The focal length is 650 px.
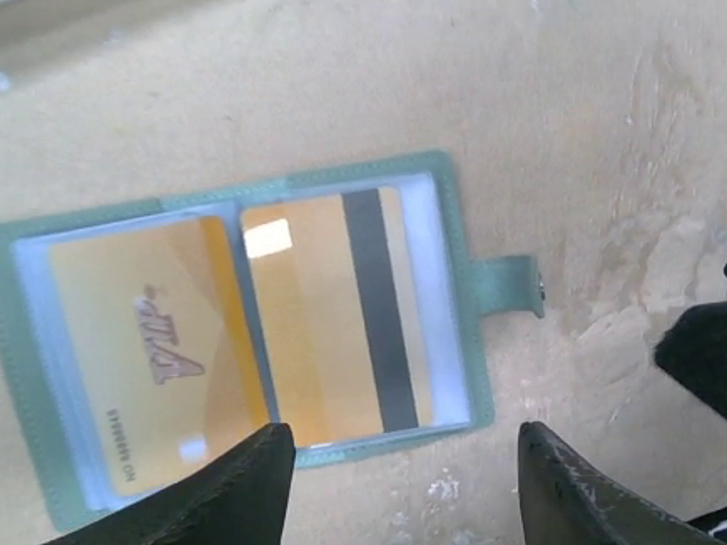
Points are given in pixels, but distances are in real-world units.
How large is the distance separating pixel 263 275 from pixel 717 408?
157mm

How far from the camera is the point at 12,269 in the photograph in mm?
226

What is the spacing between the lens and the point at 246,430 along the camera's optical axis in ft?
0.751

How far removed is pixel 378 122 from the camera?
9.57 inches

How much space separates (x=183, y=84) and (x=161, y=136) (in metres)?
0.019

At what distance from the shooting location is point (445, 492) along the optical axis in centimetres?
25.1

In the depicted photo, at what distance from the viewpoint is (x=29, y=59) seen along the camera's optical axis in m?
0.226

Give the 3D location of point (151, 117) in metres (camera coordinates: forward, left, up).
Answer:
(0.232, 0.070, 0.051)

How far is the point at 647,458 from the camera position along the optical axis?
0.867 ft

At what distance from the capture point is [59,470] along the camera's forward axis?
22.9 centimetres

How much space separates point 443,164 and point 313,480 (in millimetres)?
129

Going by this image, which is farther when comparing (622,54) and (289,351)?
(622,54)

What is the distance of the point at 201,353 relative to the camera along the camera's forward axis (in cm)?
22.8

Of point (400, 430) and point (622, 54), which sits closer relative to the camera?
point (400, 430)

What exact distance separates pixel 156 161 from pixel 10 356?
3.17 inches

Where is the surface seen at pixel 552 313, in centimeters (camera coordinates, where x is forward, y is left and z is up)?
(25.5, -7.6, -1.6)

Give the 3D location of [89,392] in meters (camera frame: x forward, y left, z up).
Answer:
(0.230, 0.093, -0.041)

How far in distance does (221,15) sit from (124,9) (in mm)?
30

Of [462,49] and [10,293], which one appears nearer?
[10,293]

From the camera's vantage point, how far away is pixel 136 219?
0.230m

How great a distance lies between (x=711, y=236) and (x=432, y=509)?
0.165 metres
